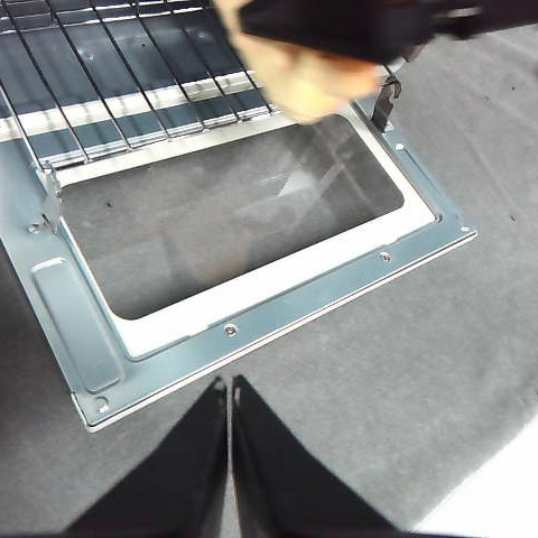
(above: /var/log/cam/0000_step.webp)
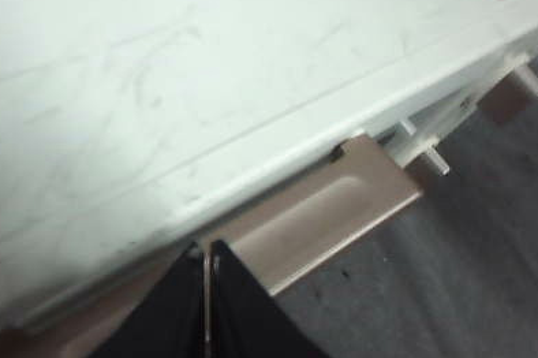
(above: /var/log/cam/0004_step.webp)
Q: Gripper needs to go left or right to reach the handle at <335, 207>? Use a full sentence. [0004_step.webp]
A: Relative to the gripper, the handle at <335, 207> is on the right.
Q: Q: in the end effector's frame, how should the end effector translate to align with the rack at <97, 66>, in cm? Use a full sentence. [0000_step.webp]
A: Before approaching the rack at <97, 66>, the arm must first move 9.0cm to the left and 7.9cm up.
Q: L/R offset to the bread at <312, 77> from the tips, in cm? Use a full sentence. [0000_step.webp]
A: Relative to the jaws, the side-to-side position of the bread at <312, 77> is 3.9cm to the right.
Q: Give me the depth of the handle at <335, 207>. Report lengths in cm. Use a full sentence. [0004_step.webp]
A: The range from the camera to the handle at <335, 207> is 18.1cm.
